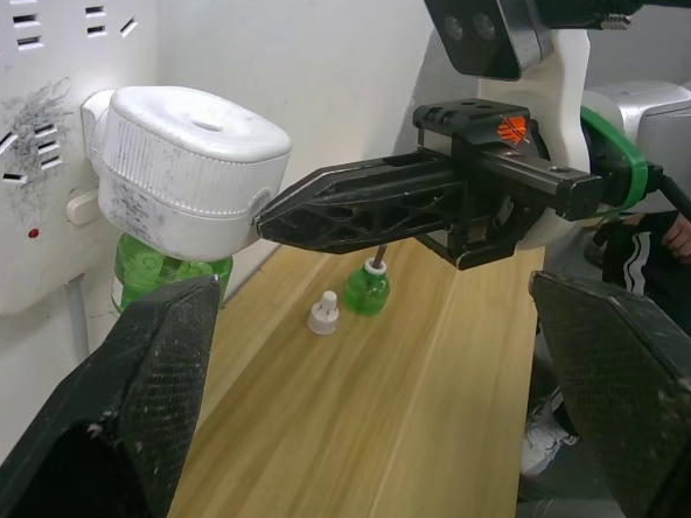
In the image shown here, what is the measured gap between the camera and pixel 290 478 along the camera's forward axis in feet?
1.09

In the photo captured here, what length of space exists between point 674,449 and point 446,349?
0.40 metres

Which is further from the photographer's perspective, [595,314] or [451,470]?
[451,470]

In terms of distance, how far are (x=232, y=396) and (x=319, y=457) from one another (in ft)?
0.28

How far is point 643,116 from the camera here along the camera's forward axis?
0.19m

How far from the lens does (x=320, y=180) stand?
14.4 centimetres

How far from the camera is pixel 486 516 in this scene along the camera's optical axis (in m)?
0.34

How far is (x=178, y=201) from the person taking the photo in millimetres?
125

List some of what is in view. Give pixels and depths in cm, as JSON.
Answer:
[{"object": "little white cap", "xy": [323, 313], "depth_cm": 43.2}, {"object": "green bottle", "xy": [160, 272], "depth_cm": 14.6}]

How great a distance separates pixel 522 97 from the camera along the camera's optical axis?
0.17 metres

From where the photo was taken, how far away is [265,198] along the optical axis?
14.1 cm

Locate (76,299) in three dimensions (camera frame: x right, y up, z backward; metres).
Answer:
(-0.131, -0.019, -0.221)

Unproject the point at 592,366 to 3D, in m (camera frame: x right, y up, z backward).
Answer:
(0.043, -0.019, -0.080)

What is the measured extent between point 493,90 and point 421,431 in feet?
0.95

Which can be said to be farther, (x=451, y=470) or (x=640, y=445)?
(x=451, y=470)

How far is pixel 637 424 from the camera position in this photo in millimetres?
69

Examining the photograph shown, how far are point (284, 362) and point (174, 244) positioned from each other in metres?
0.29

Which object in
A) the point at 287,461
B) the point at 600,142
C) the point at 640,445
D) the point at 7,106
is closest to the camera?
the point at 640,445
